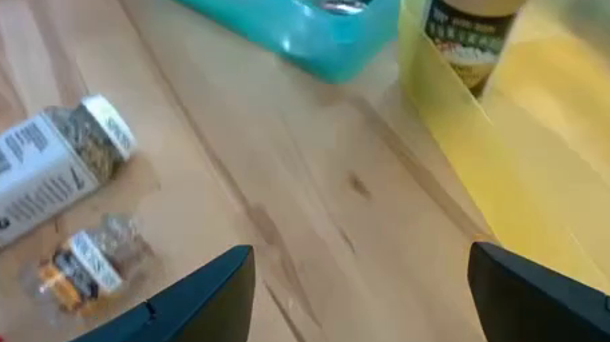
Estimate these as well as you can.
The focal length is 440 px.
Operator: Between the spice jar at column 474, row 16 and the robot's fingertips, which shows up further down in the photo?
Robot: the robot's fingertips
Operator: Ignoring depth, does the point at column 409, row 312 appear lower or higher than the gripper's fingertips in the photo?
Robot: lower
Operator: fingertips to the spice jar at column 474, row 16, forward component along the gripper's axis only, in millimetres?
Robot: 173 millimetres
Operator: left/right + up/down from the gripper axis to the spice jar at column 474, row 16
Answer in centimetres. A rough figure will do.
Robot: right 7 centimetres, then up 6 centimetres
